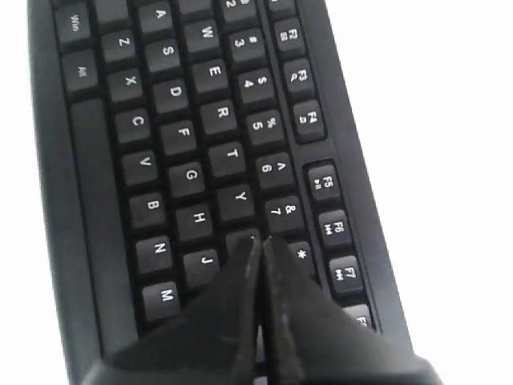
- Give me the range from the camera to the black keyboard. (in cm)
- 17.1 cm
